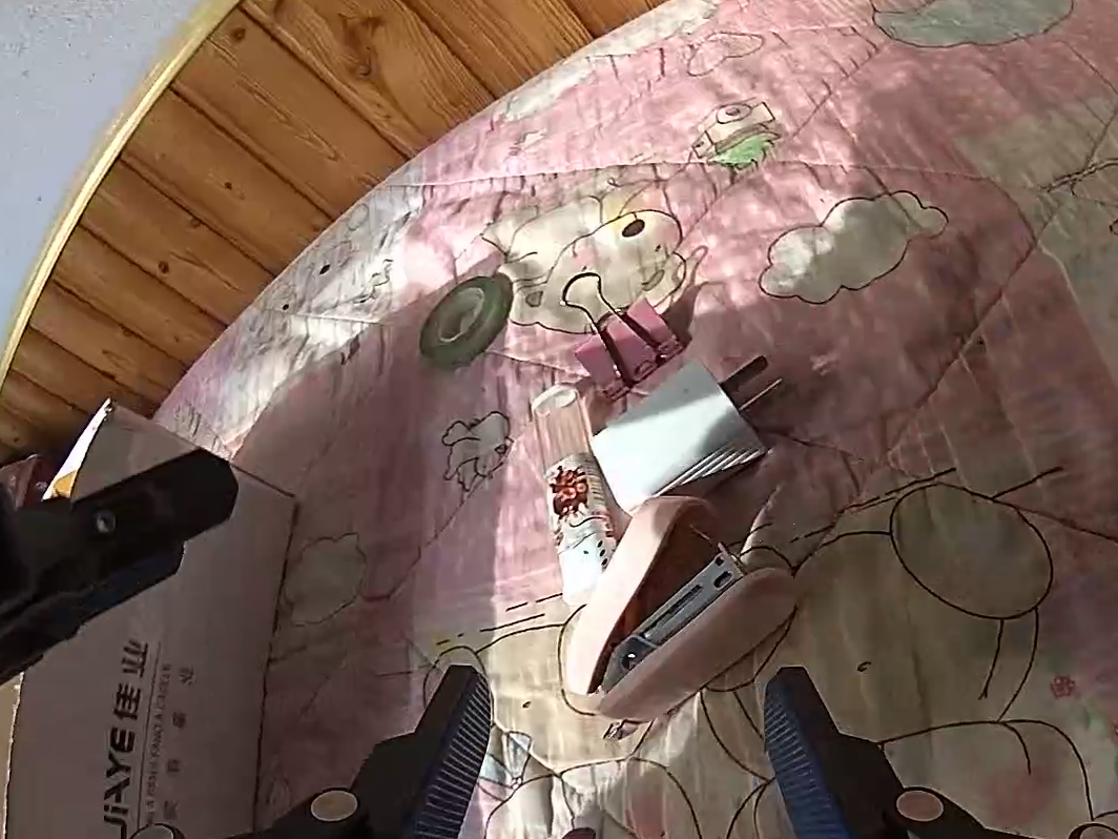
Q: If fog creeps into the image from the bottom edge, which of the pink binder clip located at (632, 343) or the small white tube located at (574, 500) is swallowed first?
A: The small white tube
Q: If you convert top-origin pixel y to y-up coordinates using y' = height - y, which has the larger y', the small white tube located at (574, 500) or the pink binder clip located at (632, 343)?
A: The pink binder clip
